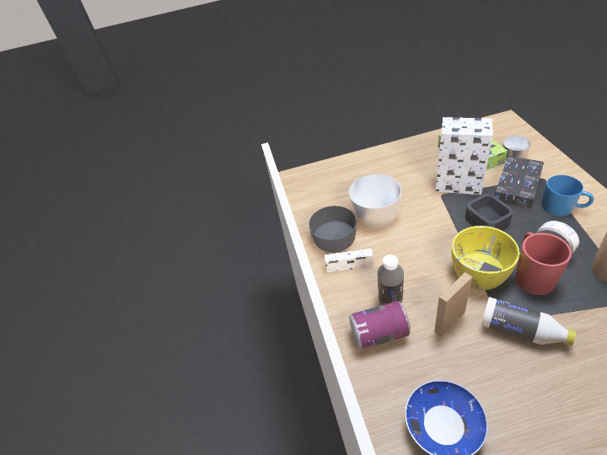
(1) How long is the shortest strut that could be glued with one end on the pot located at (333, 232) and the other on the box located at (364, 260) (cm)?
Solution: 3
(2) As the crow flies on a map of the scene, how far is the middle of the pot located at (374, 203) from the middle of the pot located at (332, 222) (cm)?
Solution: 13
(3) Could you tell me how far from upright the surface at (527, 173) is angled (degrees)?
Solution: 90
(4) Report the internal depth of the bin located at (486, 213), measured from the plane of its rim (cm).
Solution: 3
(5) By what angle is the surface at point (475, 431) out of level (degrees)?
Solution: 38
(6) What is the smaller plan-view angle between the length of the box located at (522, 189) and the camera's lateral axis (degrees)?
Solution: 62
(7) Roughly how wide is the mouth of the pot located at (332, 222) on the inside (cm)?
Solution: 12
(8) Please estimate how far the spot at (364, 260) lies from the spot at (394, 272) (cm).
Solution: 15
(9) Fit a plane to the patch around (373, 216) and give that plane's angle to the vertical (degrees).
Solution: 5
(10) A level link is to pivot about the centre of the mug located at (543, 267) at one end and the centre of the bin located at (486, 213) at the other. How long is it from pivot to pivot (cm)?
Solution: 20
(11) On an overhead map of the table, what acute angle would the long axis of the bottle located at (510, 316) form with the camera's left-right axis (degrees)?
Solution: 28
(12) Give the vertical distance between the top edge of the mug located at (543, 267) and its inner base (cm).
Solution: 10
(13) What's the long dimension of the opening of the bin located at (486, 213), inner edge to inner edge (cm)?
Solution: 8
